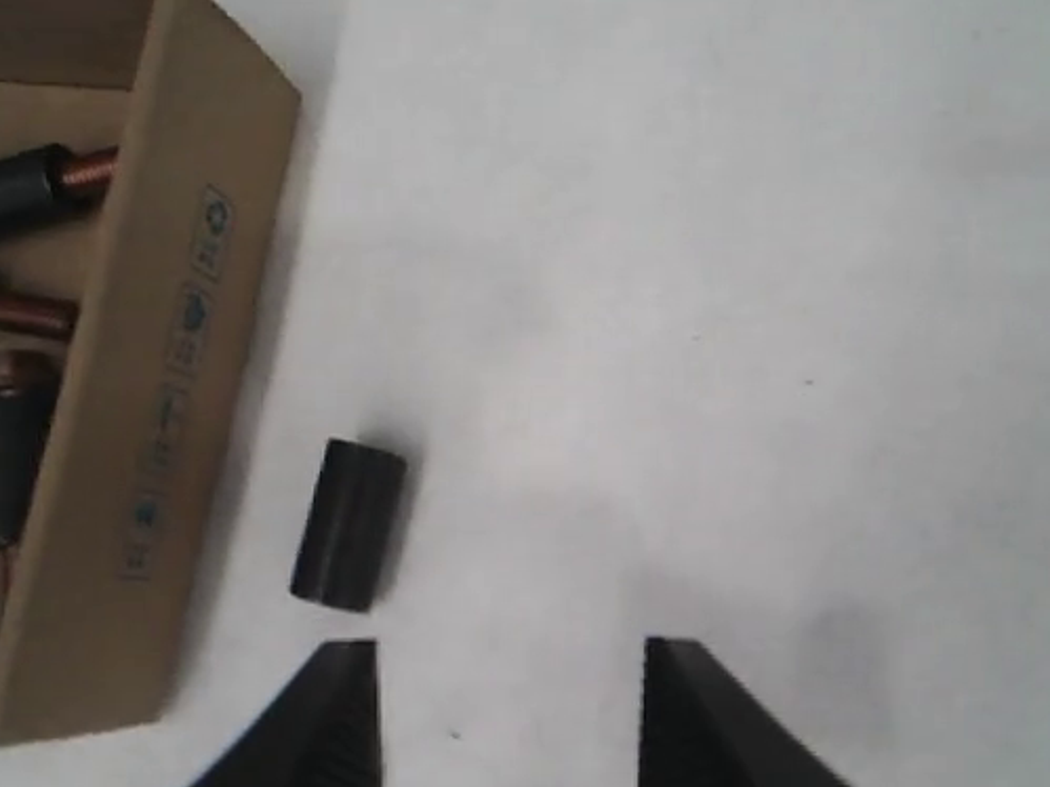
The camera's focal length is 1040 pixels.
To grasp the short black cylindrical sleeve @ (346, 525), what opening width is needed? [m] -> Around 0.017 m, I'd say.
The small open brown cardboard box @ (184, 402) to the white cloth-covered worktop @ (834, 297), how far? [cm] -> Estimated: 13.5 cm.
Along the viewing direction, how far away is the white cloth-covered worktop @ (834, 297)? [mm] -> I'd say 206 mm.
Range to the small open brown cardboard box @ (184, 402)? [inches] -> Somewhere near 8.7 in.
